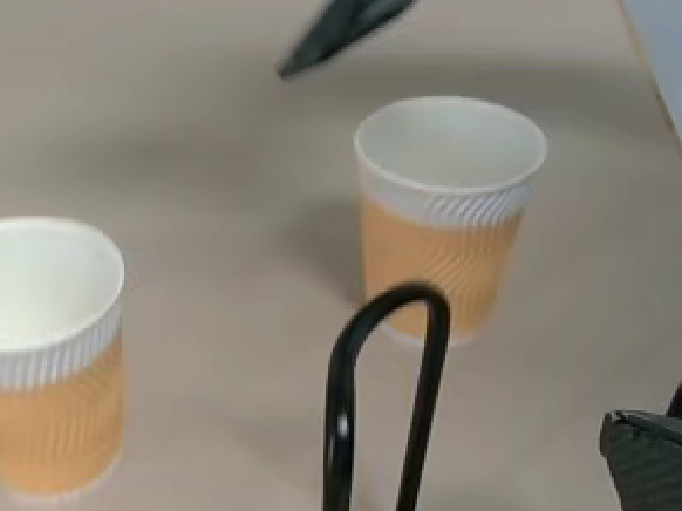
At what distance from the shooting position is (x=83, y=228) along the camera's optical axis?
0.320 metres

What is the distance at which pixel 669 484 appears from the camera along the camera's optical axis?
96 mm

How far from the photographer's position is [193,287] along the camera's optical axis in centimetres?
42.5

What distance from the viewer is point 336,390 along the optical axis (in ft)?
0.671

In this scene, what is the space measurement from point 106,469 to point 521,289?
0.206 metres

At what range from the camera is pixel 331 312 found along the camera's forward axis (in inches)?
16.34

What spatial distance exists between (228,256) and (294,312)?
0.051 meters

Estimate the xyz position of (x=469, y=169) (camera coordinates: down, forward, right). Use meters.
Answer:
(-0.034, 0.404, 0.052)

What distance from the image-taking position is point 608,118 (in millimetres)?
559

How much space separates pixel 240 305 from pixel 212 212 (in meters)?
0.074

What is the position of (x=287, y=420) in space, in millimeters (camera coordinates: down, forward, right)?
(65, 362, -21)

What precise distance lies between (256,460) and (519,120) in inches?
6.69

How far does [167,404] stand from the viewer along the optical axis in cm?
36.6

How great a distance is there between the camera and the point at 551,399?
1.244ft

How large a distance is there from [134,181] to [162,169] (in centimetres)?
1.8

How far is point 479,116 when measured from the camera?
39.7 centimetres

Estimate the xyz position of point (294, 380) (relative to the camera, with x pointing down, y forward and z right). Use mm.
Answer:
(52, 380, -19)
